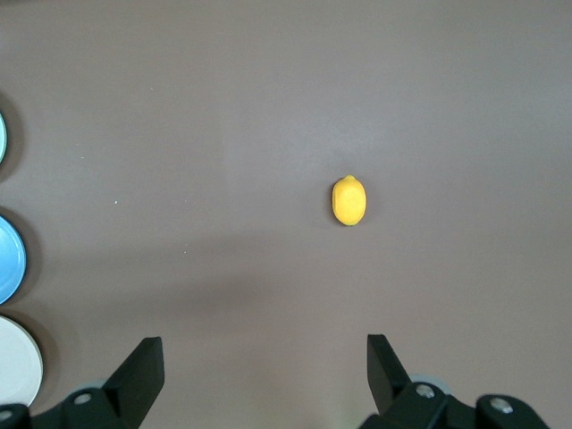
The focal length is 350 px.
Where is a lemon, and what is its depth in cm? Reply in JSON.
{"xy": [349, 194], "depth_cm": 60.9}
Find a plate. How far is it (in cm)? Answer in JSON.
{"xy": [21, 357], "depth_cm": 65.2}
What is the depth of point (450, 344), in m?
0.697
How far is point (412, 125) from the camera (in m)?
0.649
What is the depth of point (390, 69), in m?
0.637
